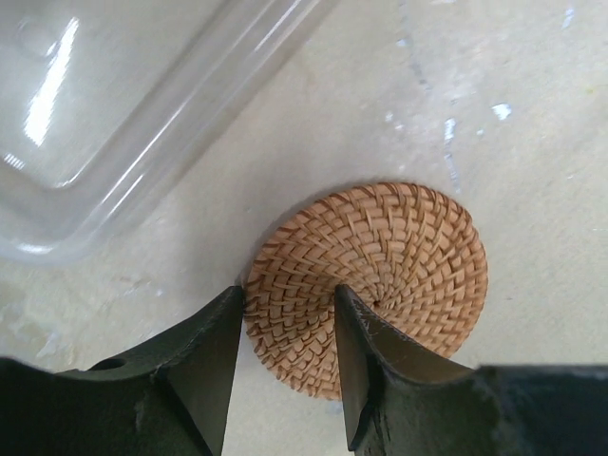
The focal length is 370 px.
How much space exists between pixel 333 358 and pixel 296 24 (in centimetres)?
13.3

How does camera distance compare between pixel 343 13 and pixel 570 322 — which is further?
pixel 570 322

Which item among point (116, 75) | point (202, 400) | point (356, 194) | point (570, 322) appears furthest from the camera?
point (570, 322)

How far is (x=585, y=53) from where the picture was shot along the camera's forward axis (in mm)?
137

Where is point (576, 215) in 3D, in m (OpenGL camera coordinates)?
(0.120, 0.007, -0.164)

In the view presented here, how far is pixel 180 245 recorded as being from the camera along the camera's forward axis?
5.49 inches

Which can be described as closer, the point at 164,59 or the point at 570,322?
the point at 164,59

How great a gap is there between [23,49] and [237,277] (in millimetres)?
100

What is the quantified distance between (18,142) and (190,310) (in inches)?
3.26

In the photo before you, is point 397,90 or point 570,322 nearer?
point 397,90

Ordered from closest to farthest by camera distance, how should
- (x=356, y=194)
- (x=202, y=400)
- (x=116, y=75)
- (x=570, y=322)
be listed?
(x=202, y=400) → (x=116, y=75) → (x=356, y=194) → (x=570, y=322)

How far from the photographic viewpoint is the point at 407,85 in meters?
0.131

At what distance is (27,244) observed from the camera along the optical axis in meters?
0.130

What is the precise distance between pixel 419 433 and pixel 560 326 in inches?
7.17

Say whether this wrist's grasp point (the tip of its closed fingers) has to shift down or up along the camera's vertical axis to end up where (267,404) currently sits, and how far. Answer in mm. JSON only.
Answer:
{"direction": "down", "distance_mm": 58}

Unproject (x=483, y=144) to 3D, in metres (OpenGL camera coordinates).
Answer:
(0.068, 0.034, -0.144)

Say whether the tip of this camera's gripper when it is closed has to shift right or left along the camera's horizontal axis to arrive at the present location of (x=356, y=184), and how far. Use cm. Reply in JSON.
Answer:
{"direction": "right", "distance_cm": 2.7}

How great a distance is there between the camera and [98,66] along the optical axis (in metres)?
0.113

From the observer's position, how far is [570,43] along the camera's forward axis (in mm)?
134

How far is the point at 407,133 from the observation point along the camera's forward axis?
0.451 feet

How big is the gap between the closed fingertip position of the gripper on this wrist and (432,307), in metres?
0.064

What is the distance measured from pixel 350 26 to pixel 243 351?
13.5 centimetres

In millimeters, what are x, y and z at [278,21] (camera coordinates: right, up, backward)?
(-10, 67, -117)

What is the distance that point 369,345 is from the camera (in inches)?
3.34

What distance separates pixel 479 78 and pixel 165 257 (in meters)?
0.134

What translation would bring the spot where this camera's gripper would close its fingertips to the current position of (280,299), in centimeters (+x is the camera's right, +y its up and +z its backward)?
(-0.3, -0.3, -0.1)

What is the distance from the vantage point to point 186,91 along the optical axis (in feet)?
0.394
